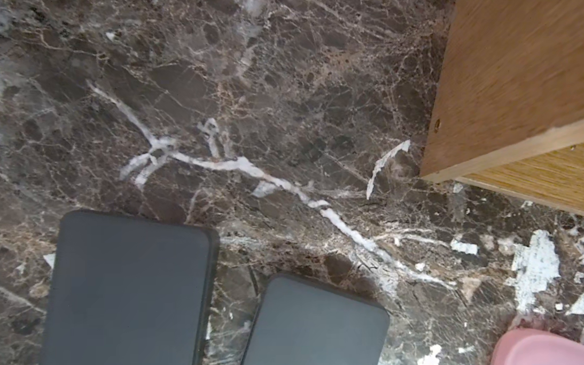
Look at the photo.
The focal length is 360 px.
how far is it point column 413, row 61 to point column 524, row 12
(in centimeters) Format: JSON
=> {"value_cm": 9.2}
How far does the camera sit from point column 292, row 136, in centimeters? Format: JSON
=> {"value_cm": 21.6}
Along the viewing direction, how far away is point column 524, row 12, in centimeters? Format: JSON
=> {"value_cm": 12.5}
Give me the depth of point column 95, row 149. (in centimeters) Format: JSON
=> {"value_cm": 22.0}
the depth at point column 413, row 61, in centimeters? Format: JSON
=> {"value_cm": 21.6}
